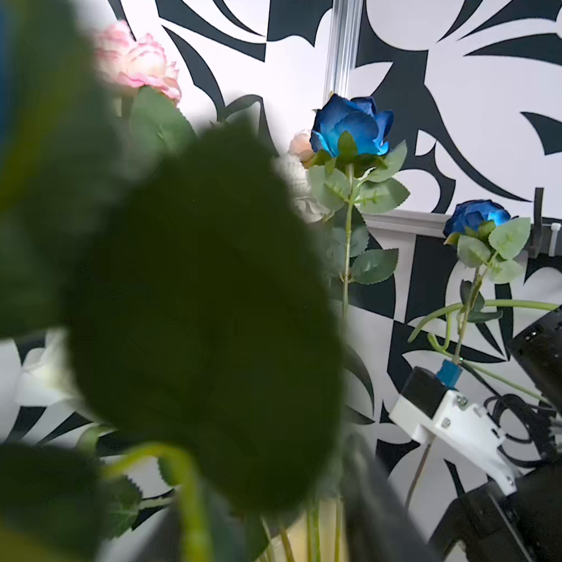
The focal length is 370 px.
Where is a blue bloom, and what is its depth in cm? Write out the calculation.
Pixel: (353, 115)
Opposite edges: (313, 123), (389, 130)
Apparent size = sqrt((389 - 313)^2 + (130 - 123)^2) = 76 px
Actual size ≈ 5.9 cm
Distance = focal length * actual size / apparent size = 370 * 5.9 / 76 = 28.7 cm
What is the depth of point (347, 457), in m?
0.080
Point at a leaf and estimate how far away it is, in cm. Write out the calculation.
Pixel: (510, 236)
Opposite edges: (496, 250), (530, 220)
Apparent size = sqrt((530 - 496)^2 + (250 - 220)^2) = 45 px
Actual size ≈ 4.5 cm
Distance = focal length * actual size / apparent size = 370 * 4.5 / 45 = 37.0 cm
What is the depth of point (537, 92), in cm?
45.2
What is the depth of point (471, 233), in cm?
40.0
